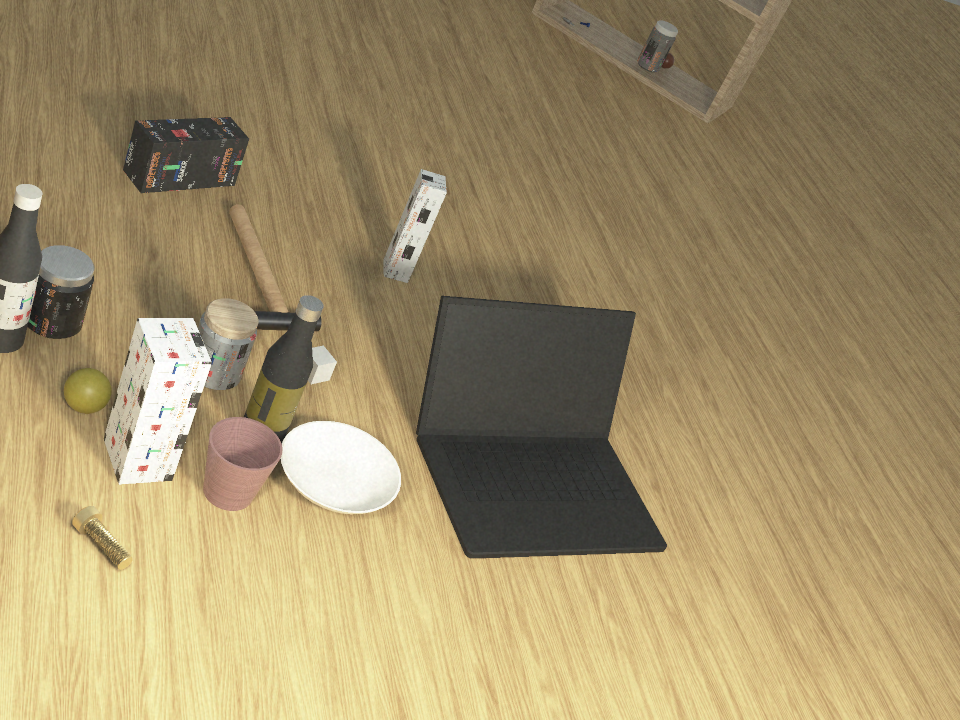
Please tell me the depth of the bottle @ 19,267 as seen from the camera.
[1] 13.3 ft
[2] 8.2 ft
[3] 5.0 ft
3
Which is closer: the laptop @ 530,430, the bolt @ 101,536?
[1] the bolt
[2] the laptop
1
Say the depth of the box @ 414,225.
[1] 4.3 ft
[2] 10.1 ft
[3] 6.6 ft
3
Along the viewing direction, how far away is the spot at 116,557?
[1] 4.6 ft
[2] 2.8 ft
1
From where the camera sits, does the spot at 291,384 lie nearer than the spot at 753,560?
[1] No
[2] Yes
2
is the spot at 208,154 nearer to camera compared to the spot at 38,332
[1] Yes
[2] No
2
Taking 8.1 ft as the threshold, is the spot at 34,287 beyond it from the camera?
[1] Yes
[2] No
2
